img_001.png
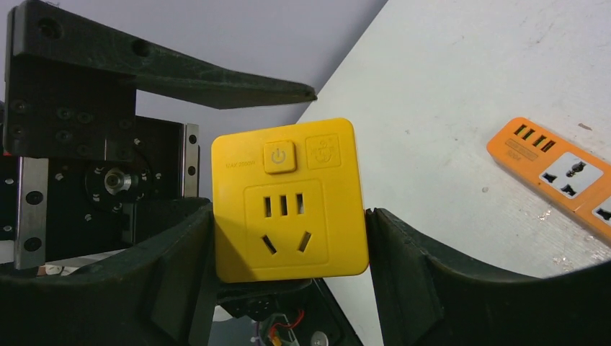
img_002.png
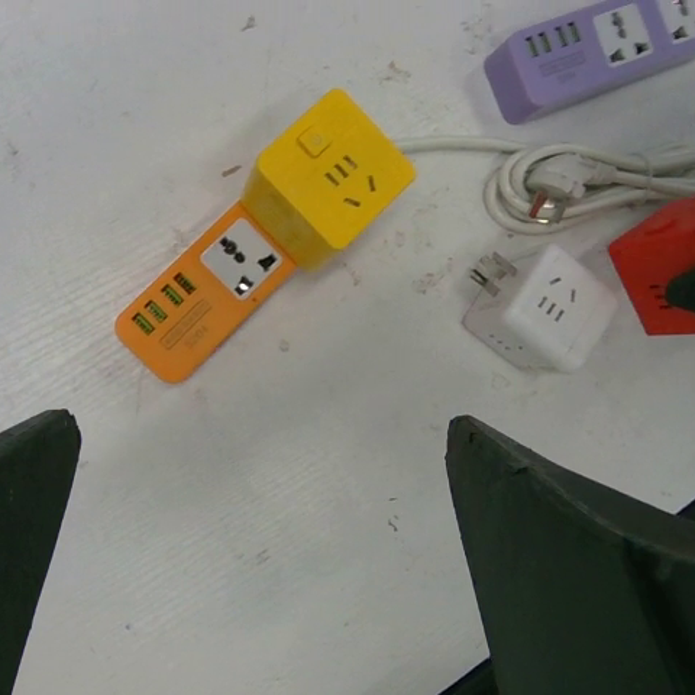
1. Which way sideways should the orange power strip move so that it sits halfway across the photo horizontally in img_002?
right
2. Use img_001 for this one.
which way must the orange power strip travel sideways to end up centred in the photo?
left
